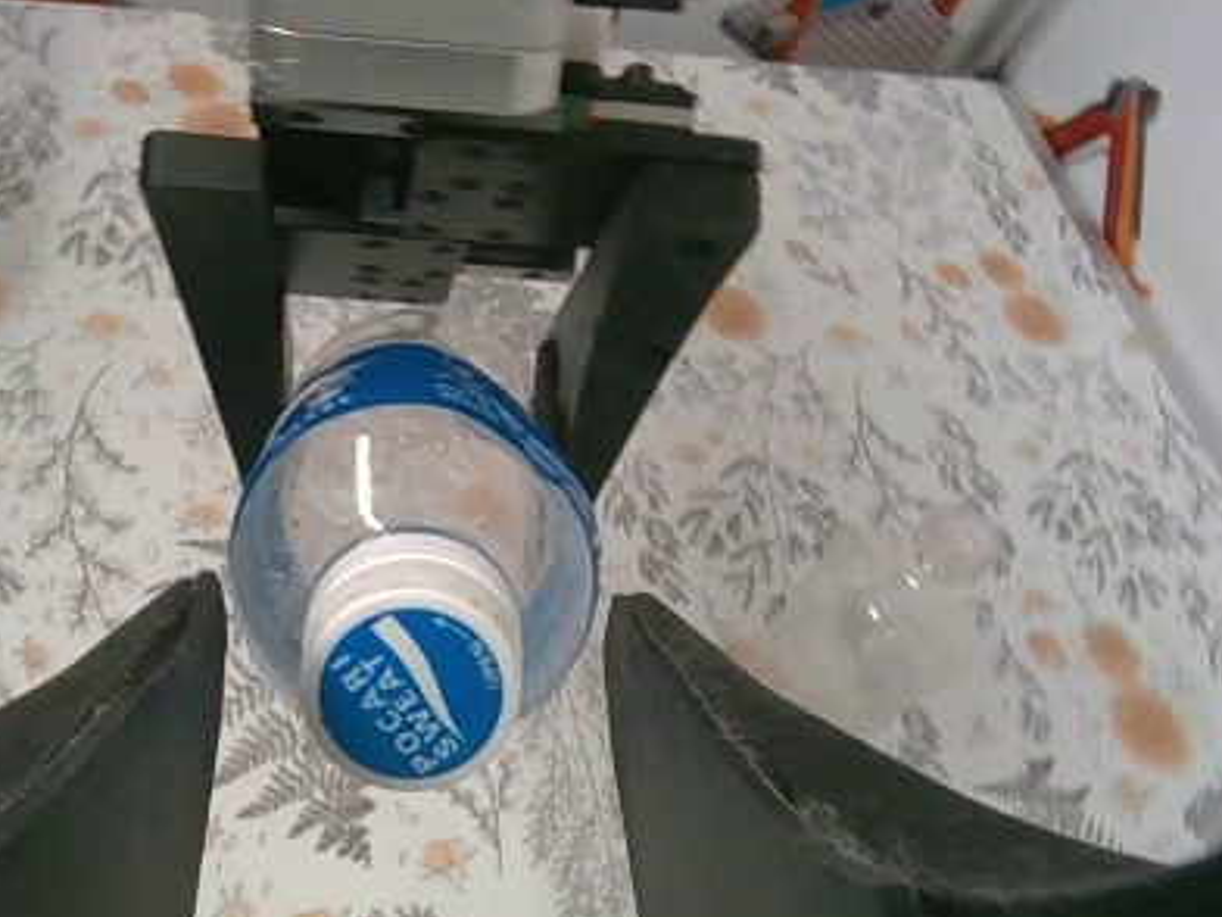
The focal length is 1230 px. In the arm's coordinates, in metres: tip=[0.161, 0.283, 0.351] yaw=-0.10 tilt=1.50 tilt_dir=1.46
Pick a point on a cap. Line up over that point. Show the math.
Cap: pixel (416, 672)
Spot straight below the gripper: (400, 652)
Gap right in the image: about 0.003 m
Gap up in the image: about -0.002 m
Image right, in the arm's axes = (cos(yaw), sin(yaw)) = (cos(-0.10), sin(-0.10)) = (0.995, -0.100)
Image up, in the arm's axes = (-sin(yaw), cos(yaw)) = (0.100, 0.995)
Move = gap right * image right + gap up * image up = 0.003 * (0.995, -0.100) + (-0.002) * (0.100, 0.995) = (0.003, -0.002) m
New position = tip + move = (0.161, 0.283) + (0.003, -0.002) = (0.164, 0.281) m
Length of the move = sqrt(0.003^2 + (-0.002)^2) = 0.004 m
Lined up already (within 0.02 m)? 0.004 < 0.02, so yes
